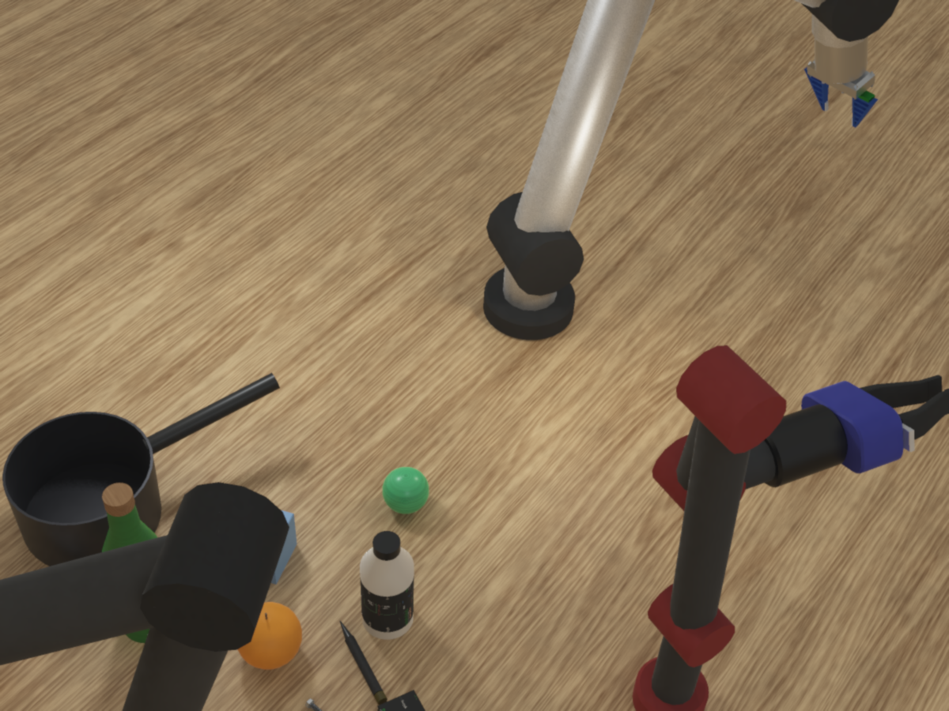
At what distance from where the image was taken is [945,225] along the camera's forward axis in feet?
6.698

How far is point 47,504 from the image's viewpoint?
159.4 centimetres

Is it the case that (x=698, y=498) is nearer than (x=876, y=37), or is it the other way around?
(x=698, y=498)

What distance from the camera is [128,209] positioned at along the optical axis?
1990 millimetres

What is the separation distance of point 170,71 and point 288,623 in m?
1.177

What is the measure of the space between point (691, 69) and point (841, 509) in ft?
3.198

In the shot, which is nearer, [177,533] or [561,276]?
[177,533]

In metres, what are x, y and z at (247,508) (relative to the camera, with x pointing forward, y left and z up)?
(0.862, 0.149, -0.101)

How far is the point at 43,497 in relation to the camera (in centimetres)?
160.1

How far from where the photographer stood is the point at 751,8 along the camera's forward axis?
246.7 cm

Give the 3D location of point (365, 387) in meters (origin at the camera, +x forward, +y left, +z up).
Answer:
(1.755, 0.145, -0.043)

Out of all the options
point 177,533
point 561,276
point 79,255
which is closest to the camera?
point 177,533

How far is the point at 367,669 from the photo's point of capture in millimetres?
1445

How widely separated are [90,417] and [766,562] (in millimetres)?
834

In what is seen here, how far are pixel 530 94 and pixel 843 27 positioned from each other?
28.03 inches

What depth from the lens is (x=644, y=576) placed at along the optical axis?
1560 millimetres

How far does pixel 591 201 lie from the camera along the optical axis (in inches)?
80.66

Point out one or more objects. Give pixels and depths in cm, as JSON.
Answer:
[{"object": "ball", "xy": [406, 490], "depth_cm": 157.1}, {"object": "pot", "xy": [89, 462], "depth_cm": 163.8}]
